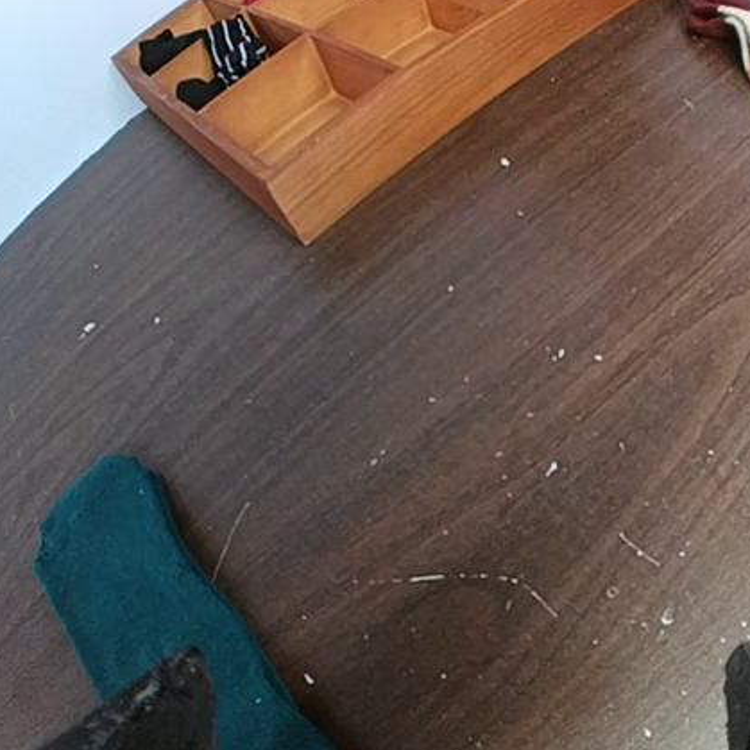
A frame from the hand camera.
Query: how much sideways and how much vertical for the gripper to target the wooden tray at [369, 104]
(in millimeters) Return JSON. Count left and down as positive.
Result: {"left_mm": 49, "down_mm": -94}
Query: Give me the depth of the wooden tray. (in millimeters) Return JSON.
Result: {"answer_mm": 261}
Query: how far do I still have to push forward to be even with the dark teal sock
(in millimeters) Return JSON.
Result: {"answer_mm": 93}
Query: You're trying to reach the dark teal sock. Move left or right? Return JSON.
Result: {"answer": "left"}
